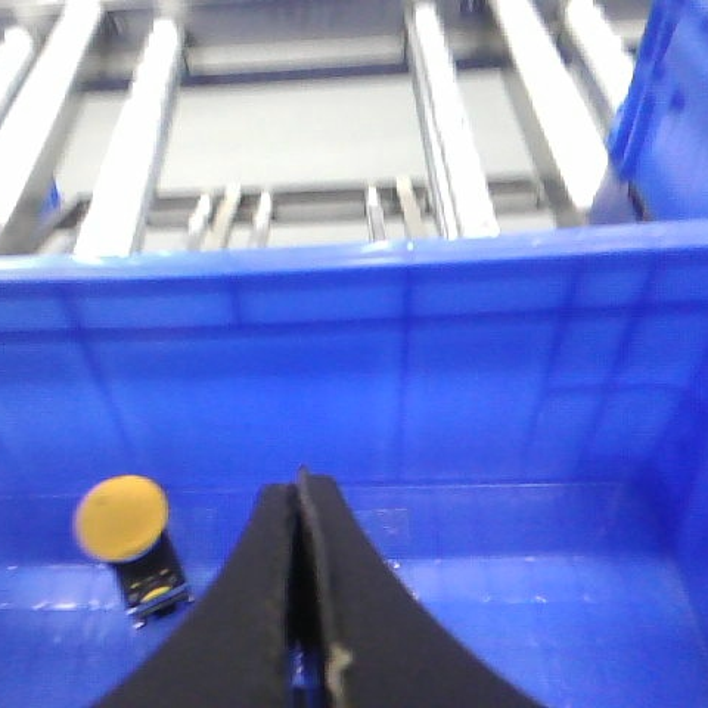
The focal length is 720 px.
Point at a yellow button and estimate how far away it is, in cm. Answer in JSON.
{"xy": [120, 516], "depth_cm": 31.0}
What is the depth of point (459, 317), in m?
0.302
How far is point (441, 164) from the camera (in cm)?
62.0
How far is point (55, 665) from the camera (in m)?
0.345
